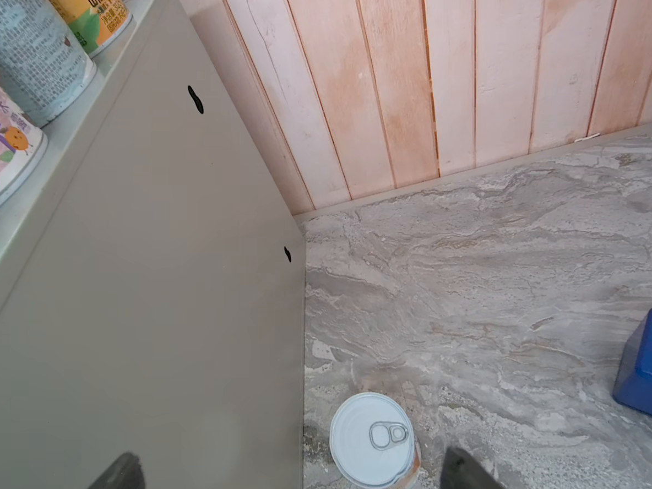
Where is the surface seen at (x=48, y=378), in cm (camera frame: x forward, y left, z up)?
(14.0, 11.7, -5.2)

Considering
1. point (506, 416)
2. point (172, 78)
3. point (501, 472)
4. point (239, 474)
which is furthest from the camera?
point (506, 416)

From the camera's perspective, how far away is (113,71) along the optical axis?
0.730 feet

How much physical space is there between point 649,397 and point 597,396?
0.045 m

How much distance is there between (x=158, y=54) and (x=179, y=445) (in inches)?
10.33

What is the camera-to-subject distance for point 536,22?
0.455 m

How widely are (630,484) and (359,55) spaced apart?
47.2cm

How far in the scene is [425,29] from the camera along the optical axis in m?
0.455

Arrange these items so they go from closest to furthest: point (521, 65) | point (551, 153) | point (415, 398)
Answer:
point (415, 398)
point (521, 65)
point (551, 153)

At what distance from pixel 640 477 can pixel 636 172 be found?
1.054 ft

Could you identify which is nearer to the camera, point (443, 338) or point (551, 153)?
point (443, 338)

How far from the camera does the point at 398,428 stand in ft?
1.074

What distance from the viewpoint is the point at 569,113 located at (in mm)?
532

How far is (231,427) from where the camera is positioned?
0.267m

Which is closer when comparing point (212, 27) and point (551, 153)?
point (212, 27)

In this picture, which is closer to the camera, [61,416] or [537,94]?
[61,416]

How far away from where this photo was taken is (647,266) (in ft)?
1.355

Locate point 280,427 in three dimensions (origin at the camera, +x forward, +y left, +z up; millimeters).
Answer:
(351, 48, -169)

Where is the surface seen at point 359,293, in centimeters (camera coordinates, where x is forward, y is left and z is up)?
(49.3, -3.9, -6.2)

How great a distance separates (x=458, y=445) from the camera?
1.184 ft

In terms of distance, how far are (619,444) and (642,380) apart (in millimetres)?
66

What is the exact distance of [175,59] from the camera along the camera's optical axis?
0.301 meters

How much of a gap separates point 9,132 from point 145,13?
0.511ft
